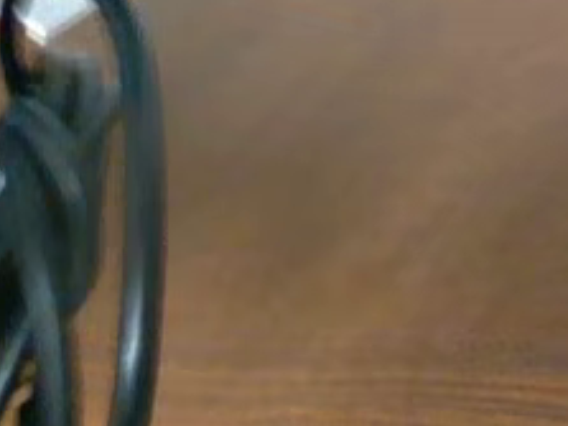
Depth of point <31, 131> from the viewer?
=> about 15.2 cm
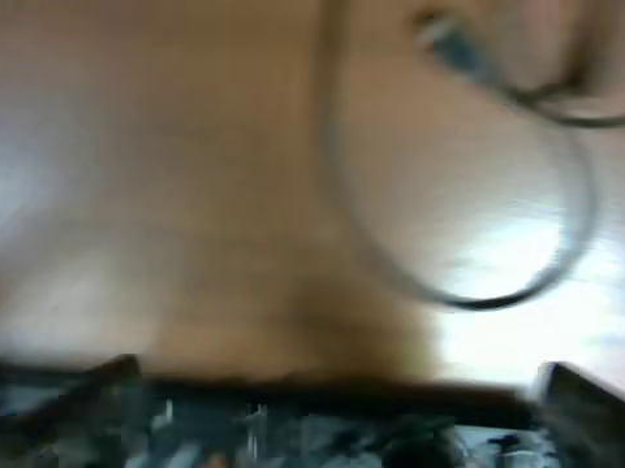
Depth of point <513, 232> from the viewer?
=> about 27.7 cm
